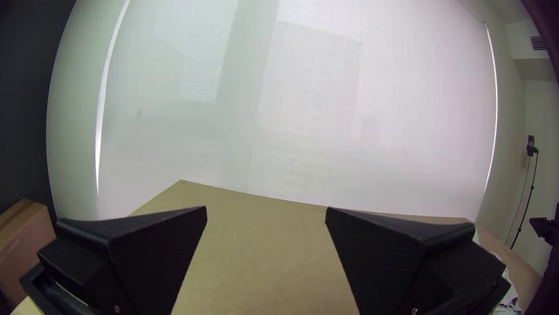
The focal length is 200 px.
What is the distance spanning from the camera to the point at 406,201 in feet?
1.931

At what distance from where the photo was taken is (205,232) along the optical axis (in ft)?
1.120

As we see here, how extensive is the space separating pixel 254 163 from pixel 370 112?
0.385m

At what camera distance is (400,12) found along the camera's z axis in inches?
18.32

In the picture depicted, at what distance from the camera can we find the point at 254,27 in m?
0.501

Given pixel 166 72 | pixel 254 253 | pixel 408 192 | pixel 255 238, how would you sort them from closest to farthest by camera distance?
pixel 254 253 → pixel 255 238 → pixel 166 72 → pixel 408 192

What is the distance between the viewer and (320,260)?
309mm

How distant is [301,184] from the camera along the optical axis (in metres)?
0.581

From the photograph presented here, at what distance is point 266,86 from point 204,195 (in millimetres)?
340

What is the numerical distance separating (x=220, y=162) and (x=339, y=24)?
0.565 metres

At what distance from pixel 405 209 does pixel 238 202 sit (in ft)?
1.936

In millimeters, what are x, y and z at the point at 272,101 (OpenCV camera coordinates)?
(15, -163, 543)

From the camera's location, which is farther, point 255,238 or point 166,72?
point 166,72

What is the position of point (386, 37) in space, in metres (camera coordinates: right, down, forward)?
(0.407, -0.416, 0.496)

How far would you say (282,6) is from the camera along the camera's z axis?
487 mm

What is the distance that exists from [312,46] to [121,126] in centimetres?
67.1

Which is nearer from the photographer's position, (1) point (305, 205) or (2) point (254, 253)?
(2) point (254, 253)

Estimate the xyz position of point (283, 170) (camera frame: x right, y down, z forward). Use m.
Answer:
(0.047, 0.031, 0.575)

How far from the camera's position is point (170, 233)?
2.70 inches

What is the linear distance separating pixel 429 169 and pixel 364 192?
30.6 cm

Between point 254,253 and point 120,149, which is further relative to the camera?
point 120,149

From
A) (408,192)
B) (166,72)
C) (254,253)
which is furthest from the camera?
(408,192)

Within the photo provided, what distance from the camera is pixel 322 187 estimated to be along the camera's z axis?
58.2cm
